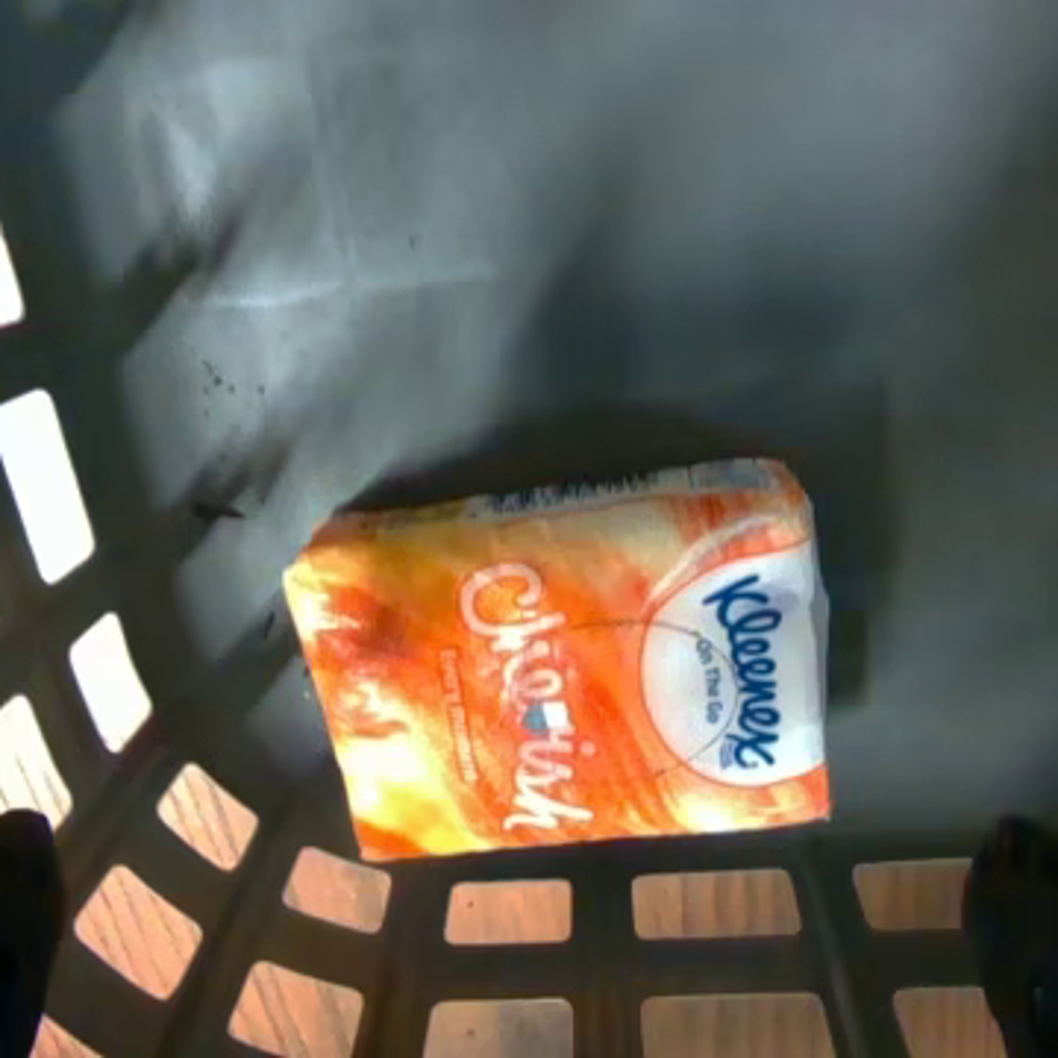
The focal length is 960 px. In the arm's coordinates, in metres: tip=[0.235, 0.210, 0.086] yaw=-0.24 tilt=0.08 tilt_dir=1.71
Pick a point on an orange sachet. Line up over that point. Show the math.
Orange sachet: pixel (562, 633)
Going straight down, the gripper lands at: (510, 658)
Gap right in the image ≈ 0.007 m
Gap up in the image ≈ 0.004 m
Image right, in the arm's axes = (cos(yaw), sin(yaw)) = (cos(-0.24), sin(-0.24)) = (0.971, -0.238)
Image up, in the arm's axes = (-sin(yaw), cos(yaw)) = (0.238, 0.971)
Move = gap right * image right + gap up * image up = 0.007 * (0.971, -0.238) + 0.004 * (0.238, 0.971) = (0.008, 0.002) m
Goal = tip + move = (0.235, 0.210) + (0.008, 0.002) = (0.243, 0.212) m
Distance to move = sqrt(0.008^2 + 0.002^2) = 0.008 m
Already lined up (within 0.02 m)? 0.008 < 0.02, so yes
